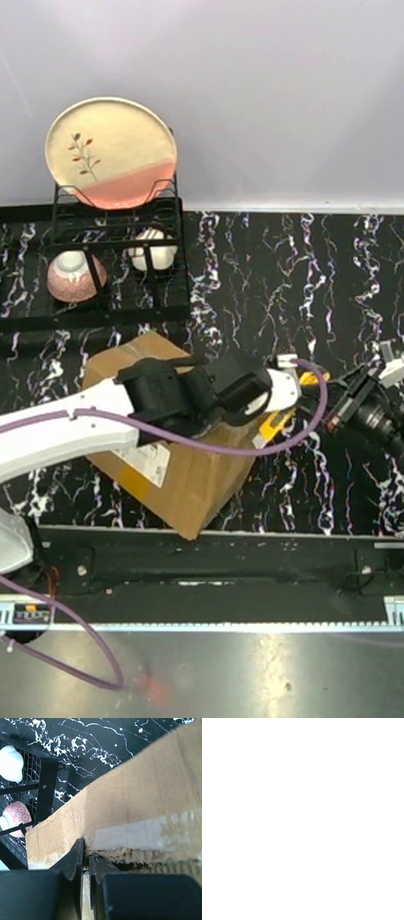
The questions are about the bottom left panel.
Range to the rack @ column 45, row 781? 0.355 m from the camera.
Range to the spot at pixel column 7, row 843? 0.638 m from the camera.
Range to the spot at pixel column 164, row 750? 0.090 m from the camera.
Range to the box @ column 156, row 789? 0.091 m from the camera.
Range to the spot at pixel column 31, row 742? 0.427 m from the camera.
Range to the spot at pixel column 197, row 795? 0.078 m from the camera.
